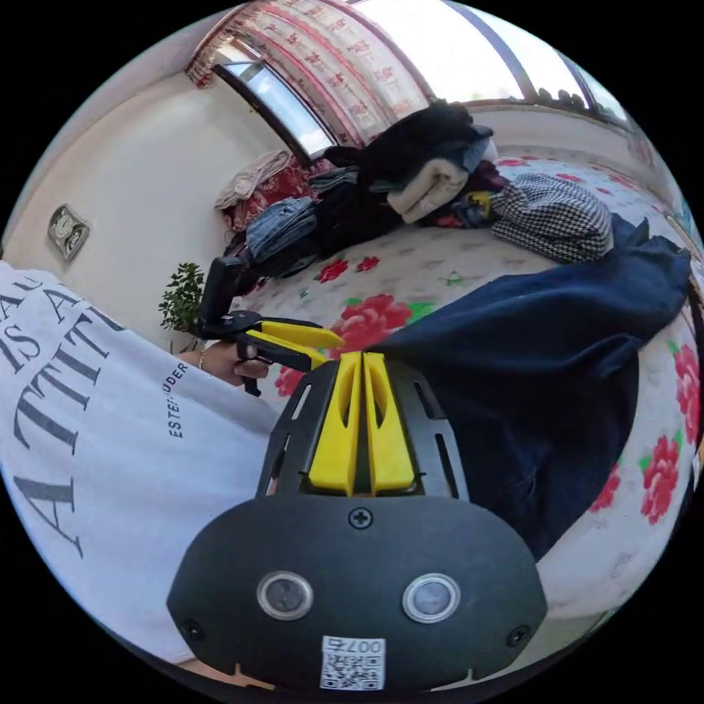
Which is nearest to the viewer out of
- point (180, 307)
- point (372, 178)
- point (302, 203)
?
point (372, 178)

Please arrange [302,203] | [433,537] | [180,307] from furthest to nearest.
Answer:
[180,307]
[302,203]
[433,537]

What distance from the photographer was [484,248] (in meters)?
0.393

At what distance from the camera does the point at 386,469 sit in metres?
0.061

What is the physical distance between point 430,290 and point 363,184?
1.360ft

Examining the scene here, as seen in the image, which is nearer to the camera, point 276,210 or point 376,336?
point 376,336

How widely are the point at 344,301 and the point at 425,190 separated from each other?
14.94 inches

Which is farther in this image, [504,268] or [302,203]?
[302,203]

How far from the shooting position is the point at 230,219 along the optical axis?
117.5 centimetres

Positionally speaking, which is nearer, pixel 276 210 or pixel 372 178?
pixel 372 178

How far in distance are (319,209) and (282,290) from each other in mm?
366

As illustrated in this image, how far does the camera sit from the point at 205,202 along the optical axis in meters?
1.063

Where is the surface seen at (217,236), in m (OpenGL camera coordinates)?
(-1.058, 0.948, -1.225)

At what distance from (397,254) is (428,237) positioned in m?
0.111

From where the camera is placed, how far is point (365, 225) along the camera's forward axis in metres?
0.646

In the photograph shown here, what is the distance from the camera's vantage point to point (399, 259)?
52.7 cm

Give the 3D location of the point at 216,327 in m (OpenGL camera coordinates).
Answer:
(-0.176, 0.041, -0.229)

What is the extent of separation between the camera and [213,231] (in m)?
1.193

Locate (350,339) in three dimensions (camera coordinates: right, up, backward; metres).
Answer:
(-0.007, 0.043, -0.446)

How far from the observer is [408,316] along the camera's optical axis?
398 millimetres

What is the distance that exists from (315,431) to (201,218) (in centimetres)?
188.4

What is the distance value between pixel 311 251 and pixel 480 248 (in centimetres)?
64.3

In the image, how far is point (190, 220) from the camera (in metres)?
1.042
